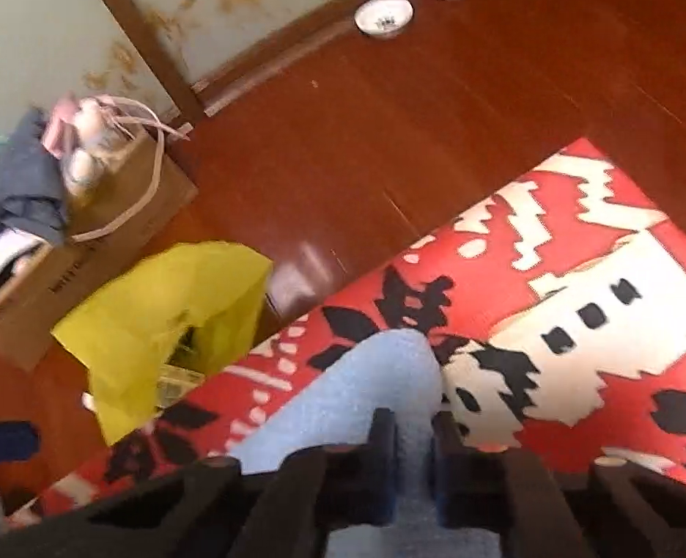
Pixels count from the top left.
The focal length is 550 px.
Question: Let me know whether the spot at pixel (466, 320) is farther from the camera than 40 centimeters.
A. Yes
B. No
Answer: B

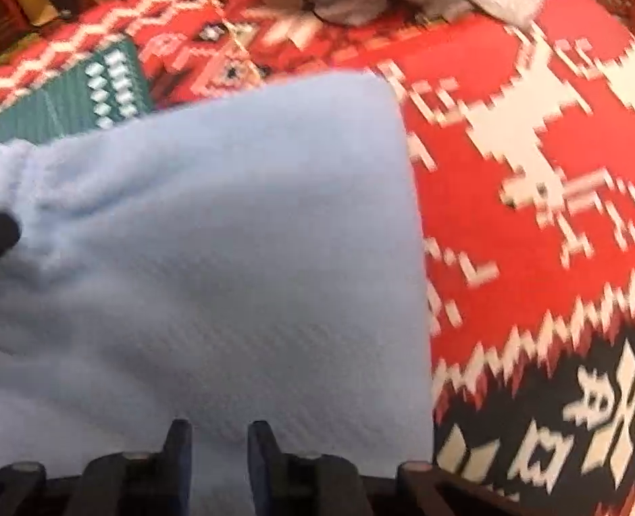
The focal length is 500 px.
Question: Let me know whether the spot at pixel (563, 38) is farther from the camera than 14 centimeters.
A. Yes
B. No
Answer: A

